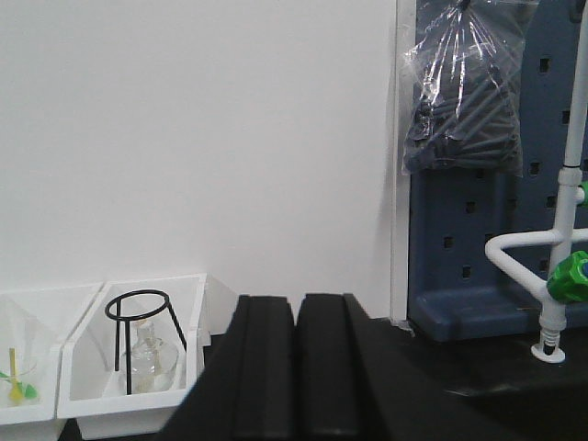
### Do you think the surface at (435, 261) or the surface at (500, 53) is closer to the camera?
The surface at (500, 53)

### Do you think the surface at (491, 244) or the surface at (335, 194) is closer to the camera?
The surface at (491, 244)

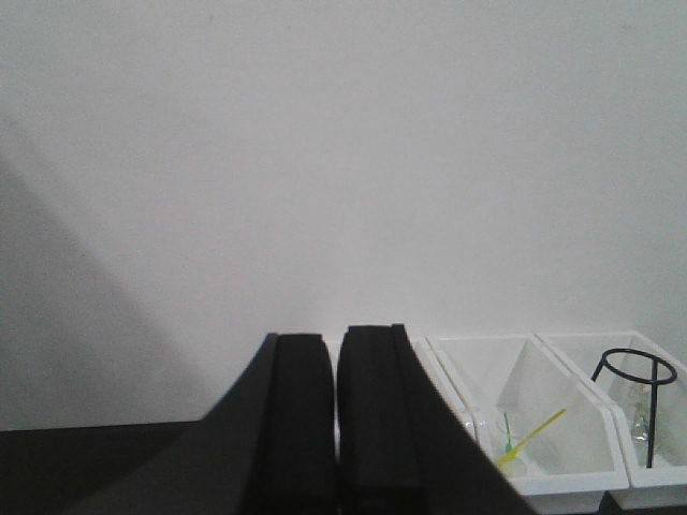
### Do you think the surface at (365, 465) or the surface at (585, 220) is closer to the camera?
The surface at (365, 465)

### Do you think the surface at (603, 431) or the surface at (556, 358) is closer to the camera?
The surface at (603, 431)

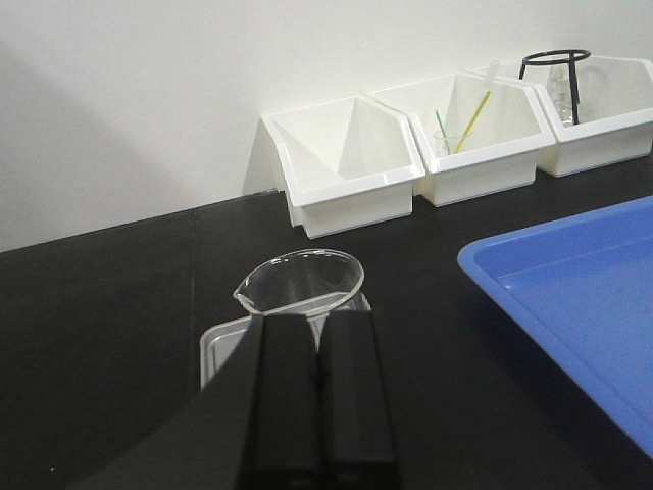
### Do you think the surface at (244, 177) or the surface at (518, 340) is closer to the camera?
The surface at (518, 340)

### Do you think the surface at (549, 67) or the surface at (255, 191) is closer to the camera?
The surface at (549, 67)

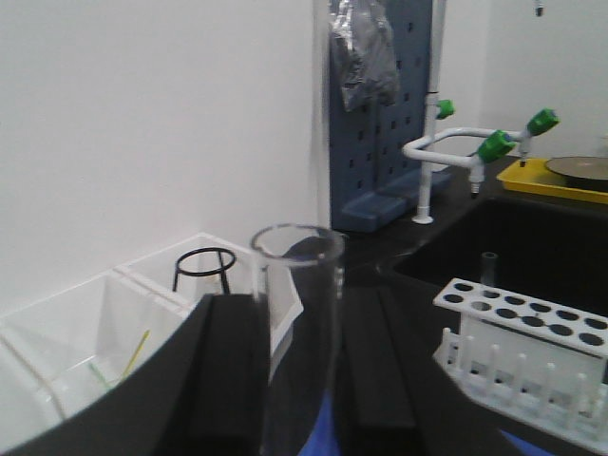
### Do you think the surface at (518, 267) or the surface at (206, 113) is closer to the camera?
The surface at (206, 113)

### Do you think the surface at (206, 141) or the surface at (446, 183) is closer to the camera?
The surface at (206, 141)

